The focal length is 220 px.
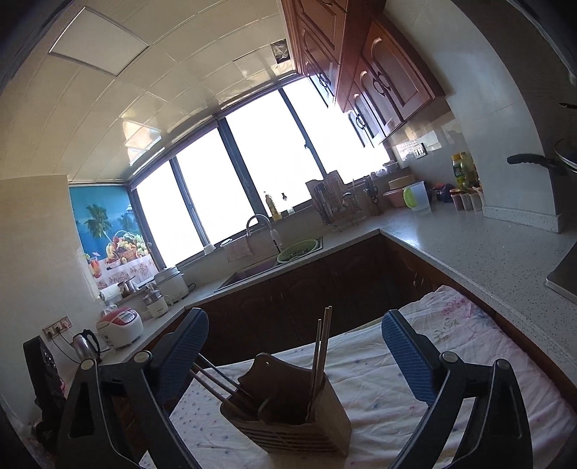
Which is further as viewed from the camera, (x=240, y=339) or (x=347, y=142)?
(x=347, y=142)

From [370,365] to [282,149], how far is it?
188.8 cm

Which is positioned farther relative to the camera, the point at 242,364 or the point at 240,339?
the point at 240,339

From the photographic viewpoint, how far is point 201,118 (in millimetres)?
1808

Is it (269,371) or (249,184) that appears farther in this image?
(249,184)

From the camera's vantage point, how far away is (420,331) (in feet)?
1.283

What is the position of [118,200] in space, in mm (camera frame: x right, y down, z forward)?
(-1914, -518, 1843)

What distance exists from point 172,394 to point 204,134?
2.325 meters

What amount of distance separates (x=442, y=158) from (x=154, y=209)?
268.1 cm

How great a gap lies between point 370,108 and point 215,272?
6.006ft

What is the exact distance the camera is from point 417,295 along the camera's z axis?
33.48 inches

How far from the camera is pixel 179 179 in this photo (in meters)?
2.026

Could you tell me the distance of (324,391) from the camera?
22.3 centimetres

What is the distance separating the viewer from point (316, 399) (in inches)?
8.20

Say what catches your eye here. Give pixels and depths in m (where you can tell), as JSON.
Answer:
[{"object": "kettle", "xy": [87, 343]}, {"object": "wooden utensil holder", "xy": [289, 415], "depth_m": 0.233}, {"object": "grey counter", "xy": [487, 253]}]

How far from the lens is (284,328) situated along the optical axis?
1393mm

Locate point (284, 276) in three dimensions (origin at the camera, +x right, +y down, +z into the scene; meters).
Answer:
(-0.053, 0.172, 1.313)

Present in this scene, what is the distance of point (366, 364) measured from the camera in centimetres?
38.5
